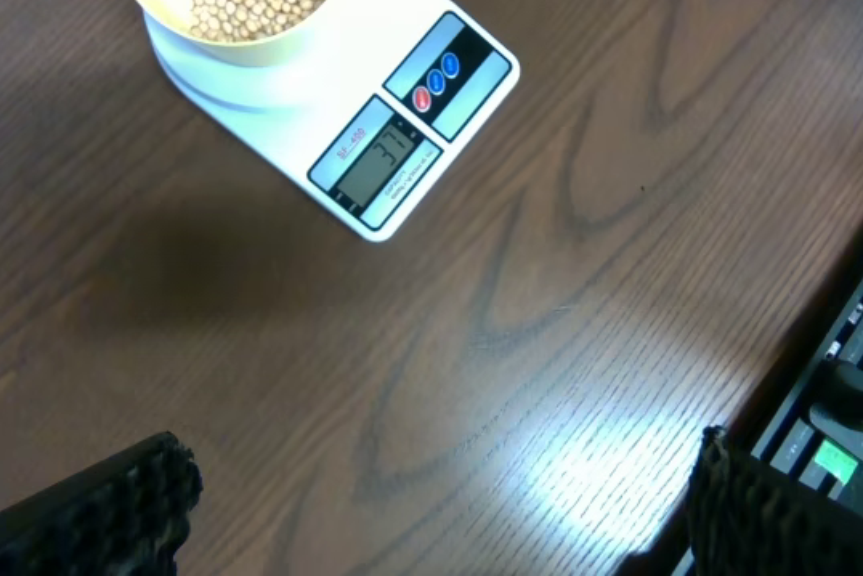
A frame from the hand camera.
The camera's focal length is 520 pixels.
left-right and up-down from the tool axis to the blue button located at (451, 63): Right by 3 mm, up by 55 mm.
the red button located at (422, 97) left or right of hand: Left.
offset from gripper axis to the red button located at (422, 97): Left by 15 mm, up by 36 mm.
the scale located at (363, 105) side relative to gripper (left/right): Left.
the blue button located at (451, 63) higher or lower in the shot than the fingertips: Higher.
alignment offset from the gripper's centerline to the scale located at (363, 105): Left by 51 mm, up by 32 mm.
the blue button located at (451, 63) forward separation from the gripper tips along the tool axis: 288 mm.
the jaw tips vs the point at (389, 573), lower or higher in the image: Higher.
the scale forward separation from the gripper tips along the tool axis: 267 mm.
